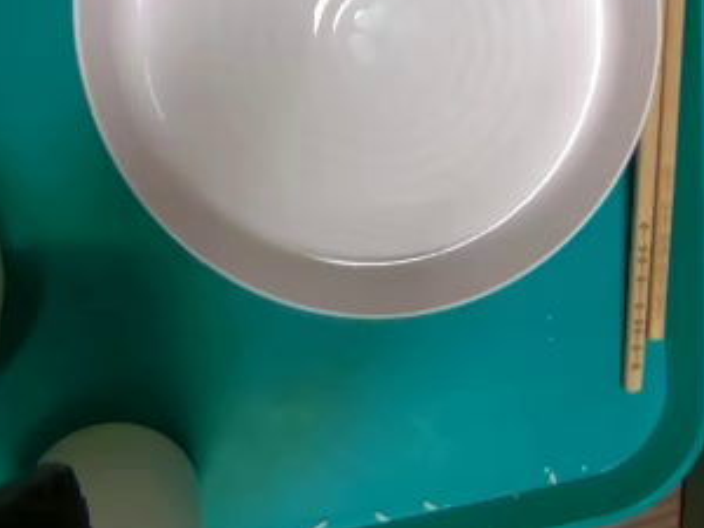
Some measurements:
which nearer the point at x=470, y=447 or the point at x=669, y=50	The point at x=669, y=50.
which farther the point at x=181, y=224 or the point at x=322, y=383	The point at x=322, y=383.
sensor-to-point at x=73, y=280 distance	272 mm.
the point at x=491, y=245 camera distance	275 mm.
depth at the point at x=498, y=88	264 mm.
